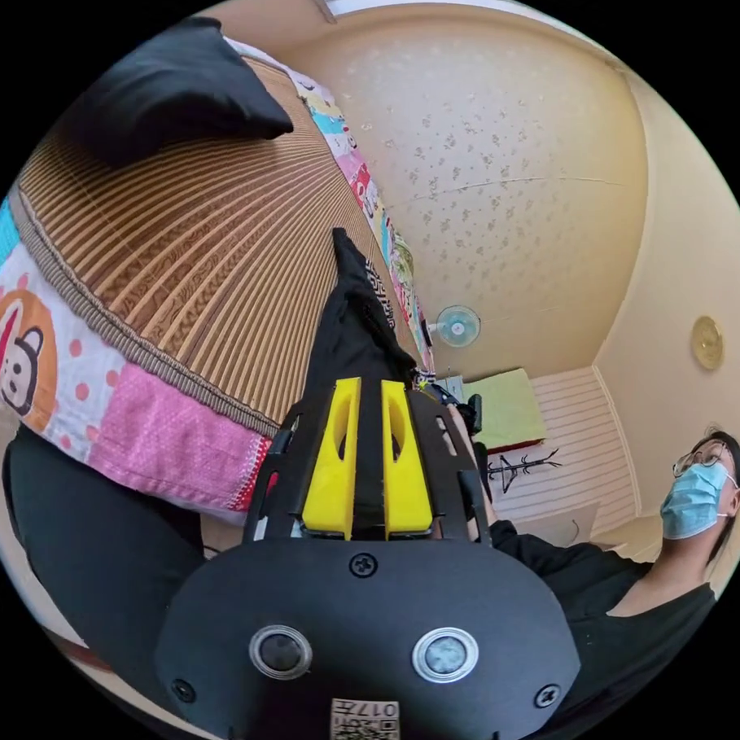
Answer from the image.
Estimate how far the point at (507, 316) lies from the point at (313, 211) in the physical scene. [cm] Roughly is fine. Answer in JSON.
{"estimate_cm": 236}
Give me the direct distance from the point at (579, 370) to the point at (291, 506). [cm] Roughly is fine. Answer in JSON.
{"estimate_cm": 413}
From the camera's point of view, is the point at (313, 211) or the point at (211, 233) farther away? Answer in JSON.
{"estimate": "point at (313, 211)"}
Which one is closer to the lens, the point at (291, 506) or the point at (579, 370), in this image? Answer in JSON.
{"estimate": "point at (291, 506)"}
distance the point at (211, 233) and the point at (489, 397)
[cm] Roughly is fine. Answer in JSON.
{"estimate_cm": 310}
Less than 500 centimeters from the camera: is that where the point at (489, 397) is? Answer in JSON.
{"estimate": true}
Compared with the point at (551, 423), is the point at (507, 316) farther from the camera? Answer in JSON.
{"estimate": false}
